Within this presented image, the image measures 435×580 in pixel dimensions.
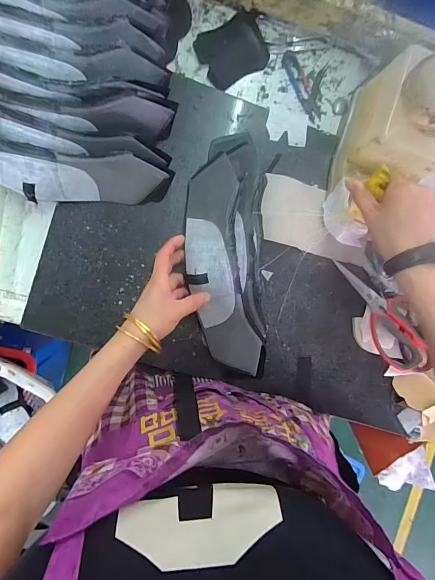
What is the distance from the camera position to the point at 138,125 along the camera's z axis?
17.66 inches

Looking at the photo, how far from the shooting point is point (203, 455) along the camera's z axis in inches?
9.17

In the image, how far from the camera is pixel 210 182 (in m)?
0.469

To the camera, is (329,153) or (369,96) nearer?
(369,96)

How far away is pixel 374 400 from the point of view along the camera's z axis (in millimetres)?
550

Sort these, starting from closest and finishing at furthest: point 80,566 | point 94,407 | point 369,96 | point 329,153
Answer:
point 80,566 → point 94,407 → point 369,96 → point 329,153

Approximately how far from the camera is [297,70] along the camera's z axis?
524mm

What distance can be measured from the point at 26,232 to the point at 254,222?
1.049 feet

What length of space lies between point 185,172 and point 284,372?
324mm

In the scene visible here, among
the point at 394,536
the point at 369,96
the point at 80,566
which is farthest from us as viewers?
the point at 394,536

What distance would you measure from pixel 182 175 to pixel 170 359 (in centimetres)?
26.1

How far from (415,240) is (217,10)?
42.7 centimetres

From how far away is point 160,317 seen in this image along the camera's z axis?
41.3 centimetres

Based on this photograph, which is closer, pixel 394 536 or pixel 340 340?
pixel 340 340

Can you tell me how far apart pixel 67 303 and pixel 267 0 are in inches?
19.65

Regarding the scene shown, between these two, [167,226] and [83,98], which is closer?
[83,98]

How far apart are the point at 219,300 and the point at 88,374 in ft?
0.617

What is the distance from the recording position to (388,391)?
1.801 feet

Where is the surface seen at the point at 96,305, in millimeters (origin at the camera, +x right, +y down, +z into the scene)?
(-169, 22, 494)

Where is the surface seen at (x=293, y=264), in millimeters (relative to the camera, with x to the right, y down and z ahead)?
(111, -37, 517)

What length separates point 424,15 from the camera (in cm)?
113.8

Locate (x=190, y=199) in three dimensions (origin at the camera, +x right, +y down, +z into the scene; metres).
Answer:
(-0.036, -0.122, 0.478)

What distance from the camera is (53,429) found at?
1.101ft
